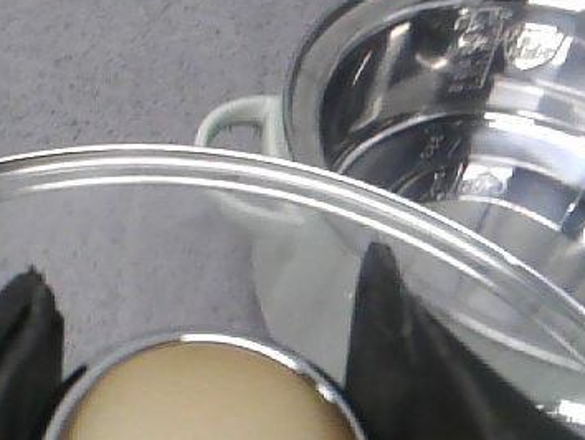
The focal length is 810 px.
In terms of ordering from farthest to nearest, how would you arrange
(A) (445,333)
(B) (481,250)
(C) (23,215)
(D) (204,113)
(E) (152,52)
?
1. (E) (152,52)
2. (D) (204,113)
3. (C) (23,215)
4. (B) (481,250)
5. (A) (445,333)

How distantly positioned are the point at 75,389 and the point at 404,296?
0.150 ft

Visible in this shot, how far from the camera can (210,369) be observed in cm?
10.5

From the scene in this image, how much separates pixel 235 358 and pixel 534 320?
99 mm

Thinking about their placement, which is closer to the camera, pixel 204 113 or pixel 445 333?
pixel 445 333

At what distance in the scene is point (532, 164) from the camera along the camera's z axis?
0.451 metres

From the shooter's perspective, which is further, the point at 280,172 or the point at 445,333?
the point at 280,172

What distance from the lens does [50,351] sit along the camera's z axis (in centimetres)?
11.2

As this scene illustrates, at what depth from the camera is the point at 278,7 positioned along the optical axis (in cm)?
59.3

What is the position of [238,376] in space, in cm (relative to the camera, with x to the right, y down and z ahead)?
(-0.7, 2.0, 10.5)

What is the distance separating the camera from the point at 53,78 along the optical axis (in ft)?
1.712

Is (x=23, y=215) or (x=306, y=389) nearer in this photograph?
(x=306, y=389)

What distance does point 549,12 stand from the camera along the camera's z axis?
41.0 cm

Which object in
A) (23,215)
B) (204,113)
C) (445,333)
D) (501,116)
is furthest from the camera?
(204,113)

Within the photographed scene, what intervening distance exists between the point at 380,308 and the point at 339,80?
0.260m

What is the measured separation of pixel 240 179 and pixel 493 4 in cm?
25.8

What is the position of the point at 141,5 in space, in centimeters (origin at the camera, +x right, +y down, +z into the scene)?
(-11.1, -15.8, 58.2)

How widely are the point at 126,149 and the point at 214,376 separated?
98 mm

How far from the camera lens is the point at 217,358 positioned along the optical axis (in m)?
0.106

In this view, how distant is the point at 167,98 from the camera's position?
1.704 feet

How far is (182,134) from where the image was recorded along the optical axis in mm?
500

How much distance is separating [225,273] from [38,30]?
0.851ft

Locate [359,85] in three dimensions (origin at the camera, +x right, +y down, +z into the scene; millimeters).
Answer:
(32, -65, 392)
